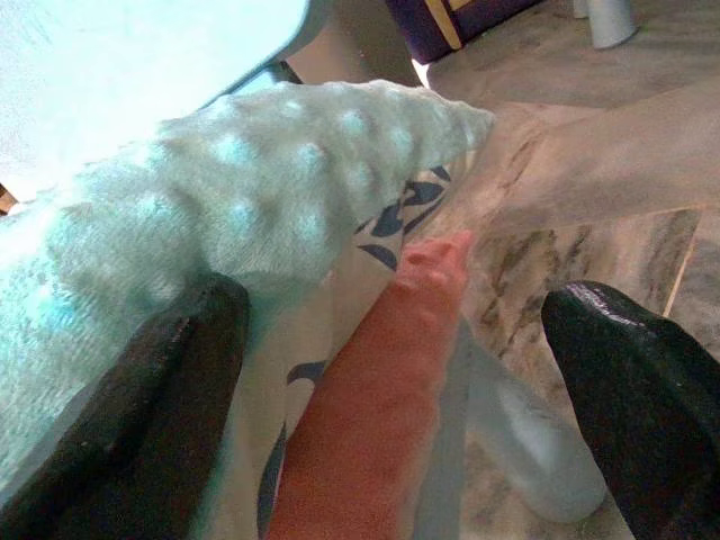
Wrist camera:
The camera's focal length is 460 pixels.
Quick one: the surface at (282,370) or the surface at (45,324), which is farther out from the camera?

the surface at (282,370)

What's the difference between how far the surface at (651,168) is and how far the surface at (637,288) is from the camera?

about 16.0 cm

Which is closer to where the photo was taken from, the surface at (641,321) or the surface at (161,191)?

the surface at (641,321)

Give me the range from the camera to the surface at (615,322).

about 7.6 cm

